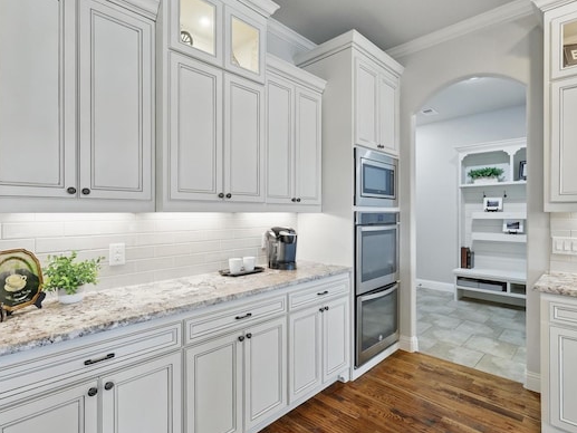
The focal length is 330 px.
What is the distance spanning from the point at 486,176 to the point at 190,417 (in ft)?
16.4

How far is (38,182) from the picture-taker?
1557 millimetres

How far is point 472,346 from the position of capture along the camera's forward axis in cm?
329

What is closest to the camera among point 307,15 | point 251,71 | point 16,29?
point 16,29

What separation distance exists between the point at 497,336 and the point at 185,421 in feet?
11.1

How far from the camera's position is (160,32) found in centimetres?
190

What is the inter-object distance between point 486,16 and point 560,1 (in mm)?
717

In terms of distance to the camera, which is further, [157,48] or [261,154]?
[261,154]

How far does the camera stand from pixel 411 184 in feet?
10.6

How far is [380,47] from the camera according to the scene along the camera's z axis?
337cm

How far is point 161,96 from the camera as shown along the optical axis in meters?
1.90

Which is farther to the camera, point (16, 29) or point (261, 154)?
point (261, 154)

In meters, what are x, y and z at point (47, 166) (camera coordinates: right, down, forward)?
(-1.07, -0.22, 1.58)

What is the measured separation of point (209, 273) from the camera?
97.5 inches

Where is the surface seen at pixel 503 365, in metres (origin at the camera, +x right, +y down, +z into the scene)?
(1.96, 1.35, 2.87)

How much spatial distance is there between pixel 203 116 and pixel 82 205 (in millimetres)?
831

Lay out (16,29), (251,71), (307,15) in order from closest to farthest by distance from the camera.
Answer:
1. (16,29)
2. (251,71)
3. (307,15)

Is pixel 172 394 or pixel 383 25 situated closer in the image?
pixel 172 394

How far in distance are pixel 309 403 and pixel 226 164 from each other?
180cm

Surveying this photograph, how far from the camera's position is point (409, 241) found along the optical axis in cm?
323

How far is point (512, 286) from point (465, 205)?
1459mm

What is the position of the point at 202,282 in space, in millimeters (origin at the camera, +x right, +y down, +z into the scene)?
(-542, 425, 2180)

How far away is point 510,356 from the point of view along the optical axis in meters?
3.03
